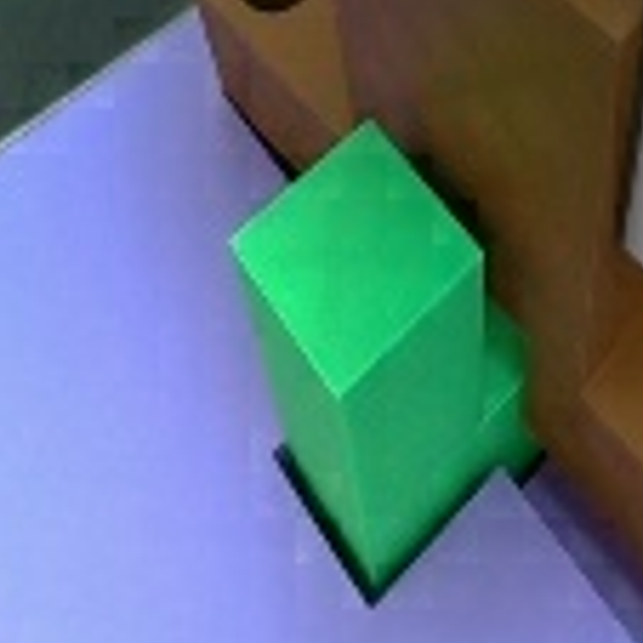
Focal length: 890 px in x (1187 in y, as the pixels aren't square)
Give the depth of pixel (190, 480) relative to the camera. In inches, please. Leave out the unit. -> 7.6
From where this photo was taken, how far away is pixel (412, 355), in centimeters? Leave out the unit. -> 14.0
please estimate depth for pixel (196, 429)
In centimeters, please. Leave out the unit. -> 19.8
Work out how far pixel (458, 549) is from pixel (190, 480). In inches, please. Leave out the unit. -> 2.2
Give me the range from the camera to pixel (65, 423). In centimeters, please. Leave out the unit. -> 20.2
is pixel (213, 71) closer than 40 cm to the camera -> yes
